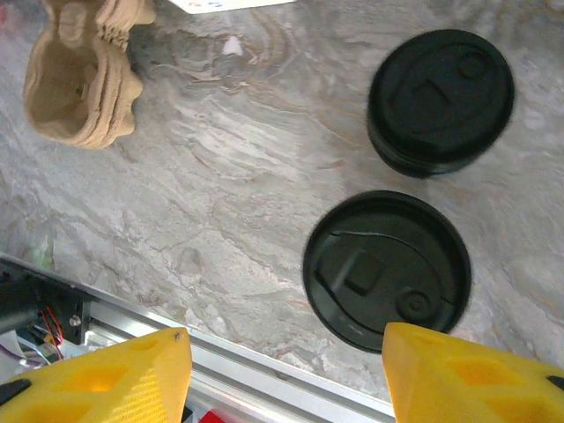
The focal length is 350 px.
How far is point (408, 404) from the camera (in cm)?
7.7
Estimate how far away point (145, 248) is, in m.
0.39
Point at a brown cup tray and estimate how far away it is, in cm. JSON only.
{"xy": [80, 75], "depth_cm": 36.1}
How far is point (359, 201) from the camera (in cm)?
18.1
